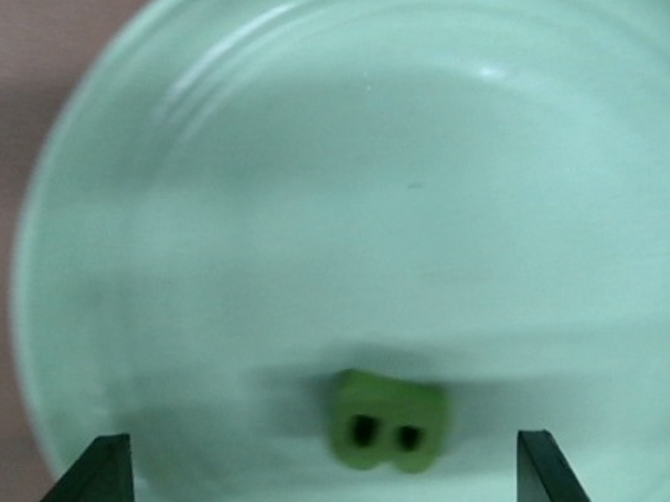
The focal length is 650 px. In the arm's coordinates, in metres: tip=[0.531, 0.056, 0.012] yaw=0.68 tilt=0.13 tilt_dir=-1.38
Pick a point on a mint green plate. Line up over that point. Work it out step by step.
Mint green plate: pixel (482, 144)
Going straight down, the gripper lands at: (327, 426)
Error right in the image ≈ 0.039 m
Error up in the image ≈ 0.074 m
Image right, in the arm's axes = (cos(yaw), sin(yaw)) = (cos(0.68), sin(0.68)) = (0.778, 0.629)
Image up, in the arm's axes = (-sin(yaw), cos(yaw)) = (-0.629, 0.778)
Move = error right × image right + error up × image up = 0.039 × (0.778, 0.629) + 0.074 × (-0.629, 0.778) = (-0.016, 0.082) m
New position = tip + move = (0.531, 0.056) + (-0.016, 0.082) = (0.515, 0.138) m
Distance to move = √((-0.016)² + 0.082²) = 0.084 m
Lined up to begin with (within 0.02 m)? 0.084 ≥ 0.02, so no
